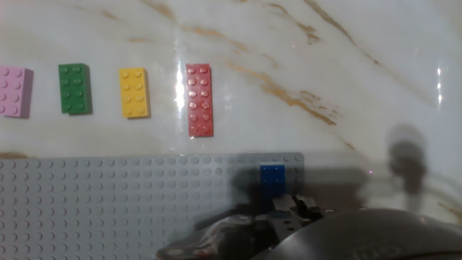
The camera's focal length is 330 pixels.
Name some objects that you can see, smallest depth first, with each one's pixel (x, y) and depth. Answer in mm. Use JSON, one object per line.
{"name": "pink lego brick", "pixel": [15, 82], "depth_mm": 210}
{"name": "green lego brick", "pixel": [75, 89], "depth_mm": 214}
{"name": "yellow lego brick", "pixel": [134, 94], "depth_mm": 215}
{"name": "blue lego brick", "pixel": [272, 177], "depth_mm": 216}
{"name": "gray lego baseplate", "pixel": [89, 208], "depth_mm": 218}
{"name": "red lego brick", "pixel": [201, 123], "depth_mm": 220}

